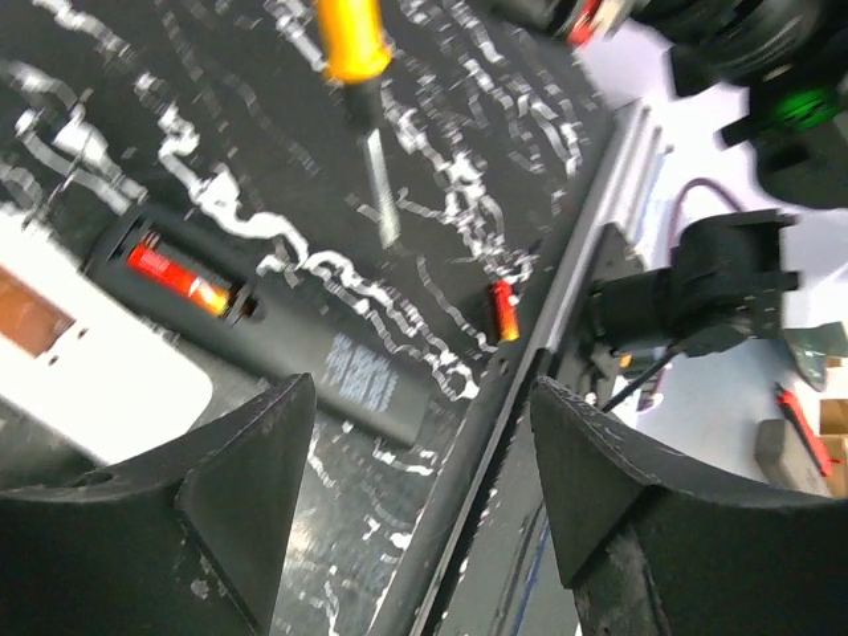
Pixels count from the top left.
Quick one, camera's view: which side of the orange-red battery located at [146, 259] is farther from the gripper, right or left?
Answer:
left
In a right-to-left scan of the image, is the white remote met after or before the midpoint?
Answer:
after
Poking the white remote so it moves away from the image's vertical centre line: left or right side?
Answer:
right
